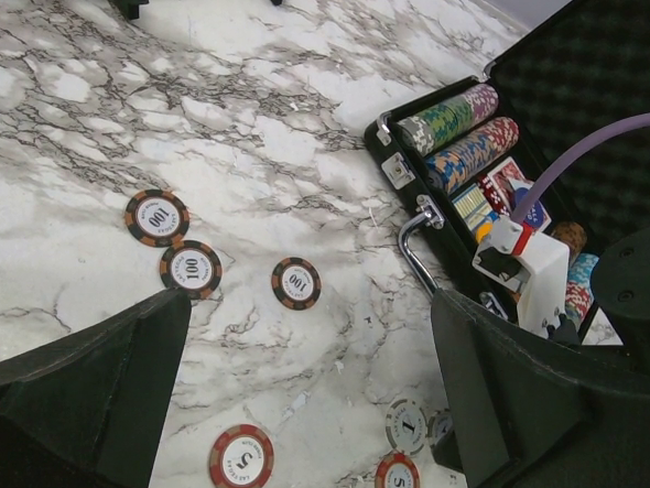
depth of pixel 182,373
25.8 centimetres

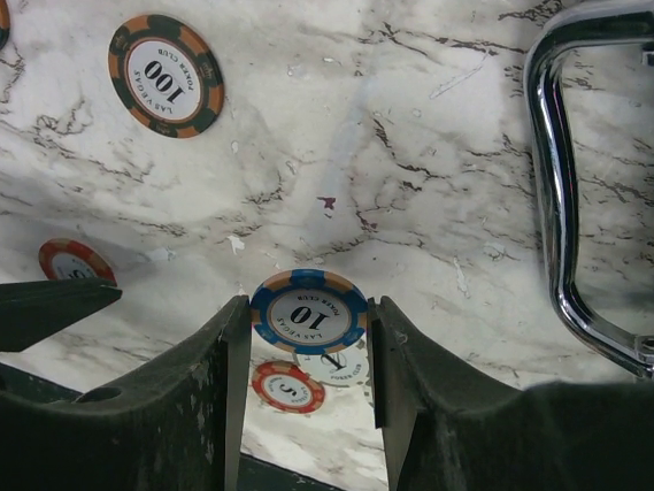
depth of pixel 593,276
15.6 centimetres

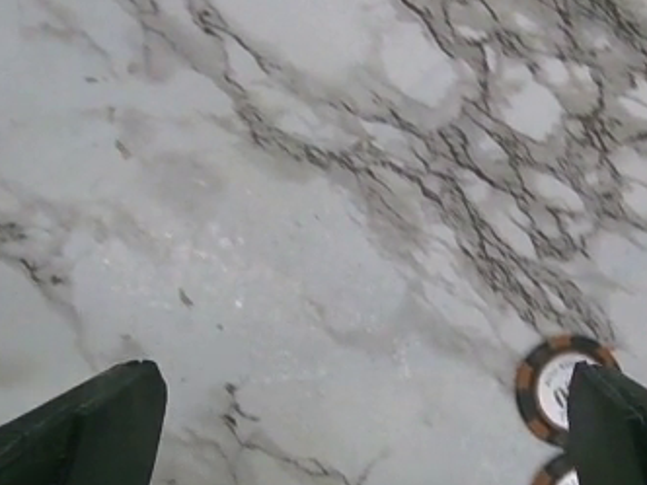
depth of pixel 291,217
26.4 centimetres

